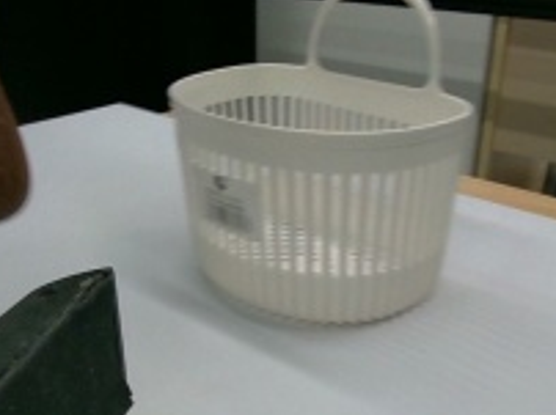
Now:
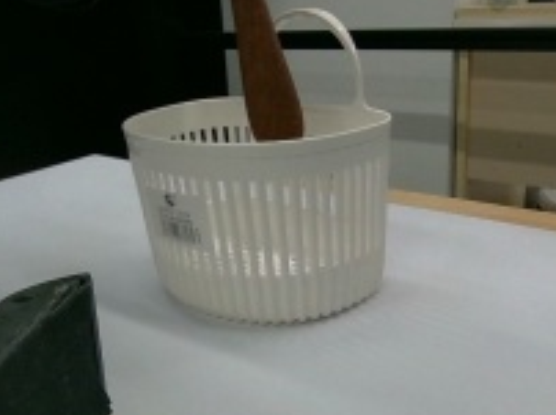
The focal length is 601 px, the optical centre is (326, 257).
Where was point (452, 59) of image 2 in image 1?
[491, 23]
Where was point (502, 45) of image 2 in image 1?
[548, 14]
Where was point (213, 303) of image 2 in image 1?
[256, 296]
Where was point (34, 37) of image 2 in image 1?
out of view
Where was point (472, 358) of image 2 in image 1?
[534, 383]
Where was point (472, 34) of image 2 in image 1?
[516, 0]
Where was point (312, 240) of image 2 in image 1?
[371, 240]
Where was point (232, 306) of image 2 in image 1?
[277, 301]
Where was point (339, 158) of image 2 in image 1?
[412, 154]
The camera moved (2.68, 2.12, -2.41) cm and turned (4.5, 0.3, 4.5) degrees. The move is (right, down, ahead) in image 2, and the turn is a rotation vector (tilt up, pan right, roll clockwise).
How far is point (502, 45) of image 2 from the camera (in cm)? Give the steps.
In image 1: (548, 14)
Lens distortion: small
With the camera's turn undone = (548, 14) rotated by (-4.5, -0.3, -4.5) degrees = (521, 52)
Shift in x = 521 - 502 = 19 px
Pixels from centre = 521 - 326 = 195 px
Depth = (focal length * move right - pixels from centre * move ahead) / shift = (601 * 2.68 - 195 * (-2.41)) / 19 = (1610.68 - (-469.95)) / 19 = 2080.63 / 19 = 109.5 cm
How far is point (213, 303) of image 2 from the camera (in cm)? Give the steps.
In image 1: (256, 296)
Lens distortion: small
With the camera's turn undone = (256, 296) rotated by (-4.5, -0.3, -4.5) degrees = (257, 349)
Shift in y = 349 - 303 = 46 px
Pixels from centre = 349 - 257 = 92 px
Depth = (focal length * move down - pixels from centre * move ahead) / shift = (601 * 2.12 - 92 * (-2.41)) / 46 = (1274.12 - (-221.72)) / 46 = 1495.84 / 46 = 32.5 cm
